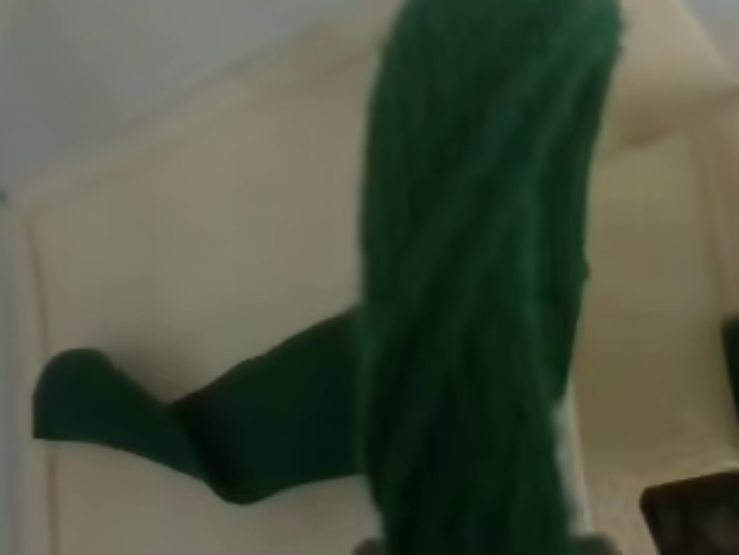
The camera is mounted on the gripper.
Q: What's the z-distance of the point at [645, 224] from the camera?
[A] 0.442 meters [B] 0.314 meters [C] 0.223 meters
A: A
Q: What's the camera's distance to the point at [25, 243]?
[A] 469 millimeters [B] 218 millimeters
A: A
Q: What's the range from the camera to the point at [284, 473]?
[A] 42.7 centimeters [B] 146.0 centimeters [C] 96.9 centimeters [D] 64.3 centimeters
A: A
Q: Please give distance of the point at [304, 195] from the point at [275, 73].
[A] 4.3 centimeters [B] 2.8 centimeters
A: A
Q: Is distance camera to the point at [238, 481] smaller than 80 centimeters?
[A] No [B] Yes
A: B
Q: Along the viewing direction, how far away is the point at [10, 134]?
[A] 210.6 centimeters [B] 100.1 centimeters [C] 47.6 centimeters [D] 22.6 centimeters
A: C
